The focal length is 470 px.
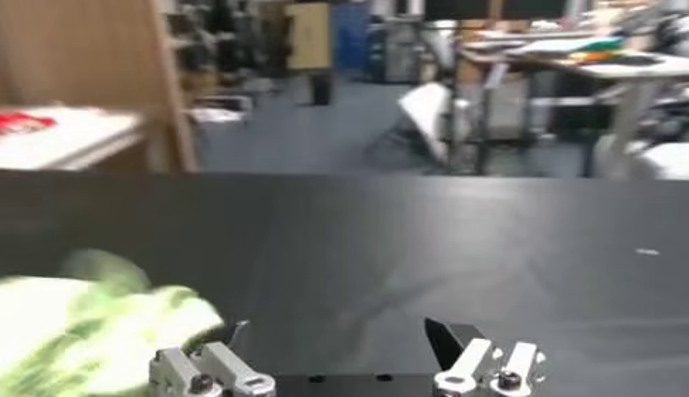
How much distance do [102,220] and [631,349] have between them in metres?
0.497

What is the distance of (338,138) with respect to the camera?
3.808 m

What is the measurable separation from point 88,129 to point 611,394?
40.93 inches

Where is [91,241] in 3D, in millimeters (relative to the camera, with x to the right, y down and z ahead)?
(-254, 43, 451)

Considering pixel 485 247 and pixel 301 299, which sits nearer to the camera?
pixel 301 299

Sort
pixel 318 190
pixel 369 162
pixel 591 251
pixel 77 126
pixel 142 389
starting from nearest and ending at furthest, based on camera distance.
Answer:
pixel 142 389, pixel 591 251, pixel 318 190, pixel 77 126, pixel 369 162

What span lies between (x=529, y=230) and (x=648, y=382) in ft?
0.675

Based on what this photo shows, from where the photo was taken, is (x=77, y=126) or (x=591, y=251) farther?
(x=77, y=126)

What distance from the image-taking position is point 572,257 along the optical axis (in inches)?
17.04

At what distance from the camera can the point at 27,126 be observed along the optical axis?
3.076 ft

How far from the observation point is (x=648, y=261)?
429mm

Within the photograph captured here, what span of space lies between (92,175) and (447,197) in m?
0.469

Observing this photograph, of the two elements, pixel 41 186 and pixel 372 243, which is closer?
pixel 372 243

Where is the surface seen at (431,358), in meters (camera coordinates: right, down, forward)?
(0.058, 0.106, 0.310)

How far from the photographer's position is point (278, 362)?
302mm

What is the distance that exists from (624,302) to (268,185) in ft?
1.293

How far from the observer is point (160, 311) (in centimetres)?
34.1

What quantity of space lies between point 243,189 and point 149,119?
2.341 feet

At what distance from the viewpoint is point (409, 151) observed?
3.452 metres

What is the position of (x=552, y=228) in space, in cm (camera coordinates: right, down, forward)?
(21.1, 3.2, 48.6)

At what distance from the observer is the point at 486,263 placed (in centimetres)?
42.3

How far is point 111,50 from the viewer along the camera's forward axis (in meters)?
1.435

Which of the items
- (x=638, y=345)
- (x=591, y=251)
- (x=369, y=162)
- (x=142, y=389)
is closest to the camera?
(x=142, y=389)
